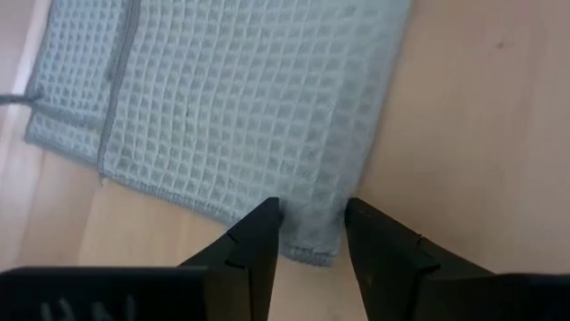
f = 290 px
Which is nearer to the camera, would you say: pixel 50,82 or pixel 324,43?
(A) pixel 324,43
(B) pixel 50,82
A
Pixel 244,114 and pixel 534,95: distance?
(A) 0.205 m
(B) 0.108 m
B
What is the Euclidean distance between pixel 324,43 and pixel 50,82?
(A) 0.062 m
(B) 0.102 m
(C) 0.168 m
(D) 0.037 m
C
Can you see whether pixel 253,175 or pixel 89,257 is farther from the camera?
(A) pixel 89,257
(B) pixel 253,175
A
